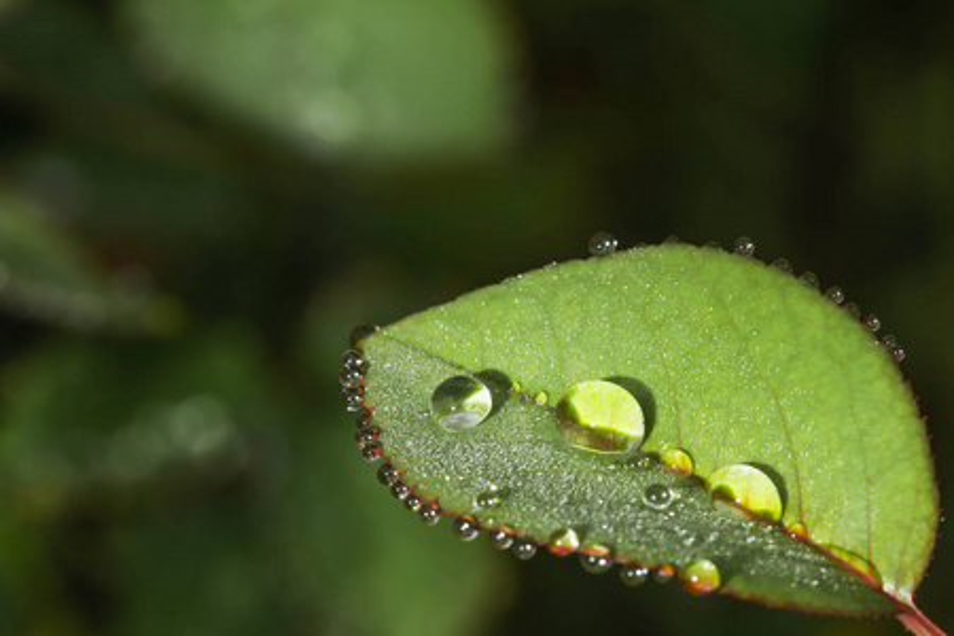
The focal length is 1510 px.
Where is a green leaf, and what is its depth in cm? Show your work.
Position in the image: (696, 405)
Edges: (361, 346), (933, 486)
Span in the image = √((933 − 361)² + (486 − 346)²) = 589 px
True span ≈ 2.7 cm
Depth = focal length × true span ÷ span in the image = 1510 × 2.7 ÷ 589 = 6.9 cm
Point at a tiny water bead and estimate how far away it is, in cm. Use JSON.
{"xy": [601, 418], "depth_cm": 7.0}
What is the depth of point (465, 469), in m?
0.068
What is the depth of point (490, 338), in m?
0.073
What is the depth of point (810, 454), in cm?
6.9
